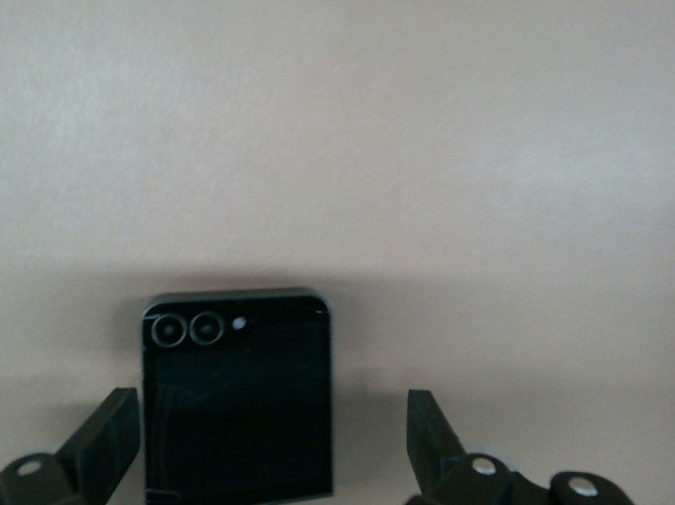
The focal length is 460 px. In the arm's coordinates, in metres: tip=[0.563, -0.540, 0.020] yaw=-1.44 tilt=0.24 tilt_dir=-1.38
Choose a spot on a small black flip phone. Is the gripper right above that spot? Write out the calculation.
Small black flip phone: pixel (239, 399)
Going straight down, the gripper lands at: (273, 400)
Gap right in the picture: about -0.014 m
Gap up in the picture: about 0.008 m
Picture right, in the arm's axes = (cos(yaw), sin(yaw)) = (cos(-1.44), sin(-1.44)) = (0.130, -0.991)
Picture up, in the arm's axes = (-sin(yaw), cos(yaw)) = (0.991, 0.130)
Move = gap right * picture right + gap up * picture up = -0.014 * (0.130, -0.991) + 0.008 * (0.991, 0.130) = (0.006, 0.015) m
New position = tip + move = (0.563, -0.540) + (0.006, 0.015) = (0.569, -0.525) m
Length of the move = sqrt(0.006^2 + 0.015^2) = 0.016 m
Lined up (within 0.02 m)? 0.016 < 0.02, so yes
